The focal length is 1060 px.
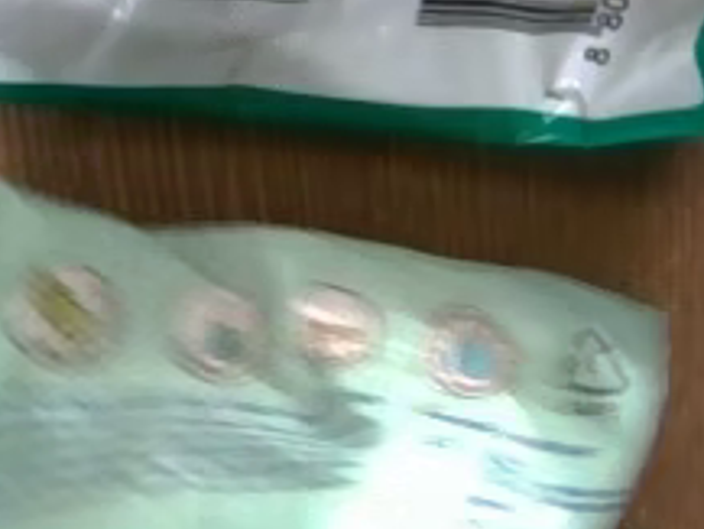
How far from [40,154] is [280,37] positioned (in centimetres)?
4.0

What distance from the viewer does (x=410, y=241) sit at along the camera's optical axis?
0.173m

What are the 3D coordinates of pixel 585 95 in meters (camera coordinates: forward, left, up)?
(0.160, -0.033, 0.025)

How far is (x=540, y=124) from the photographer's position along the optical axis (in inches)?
6.34

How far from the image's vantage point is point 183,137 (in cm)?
15.9

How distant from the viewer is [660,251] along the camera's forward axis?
18.5cm

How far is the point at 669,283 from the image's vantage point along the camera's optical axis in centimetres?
18.7

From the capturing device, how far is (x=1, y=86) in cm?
14.2

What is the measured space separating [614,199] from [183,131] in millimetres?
72

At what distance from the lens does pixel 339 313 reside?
0.141 meters

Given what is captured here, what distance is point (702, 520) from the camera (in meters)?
0.203

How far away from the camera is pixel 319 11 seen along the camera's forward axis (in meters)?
0.145

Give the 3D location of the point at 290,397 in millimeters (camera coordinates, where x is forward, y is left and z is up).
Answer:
(140, 9, -18)

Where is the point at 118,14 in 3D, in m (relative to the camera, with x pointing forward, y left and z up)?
(0.140, 0.032, 0.034)
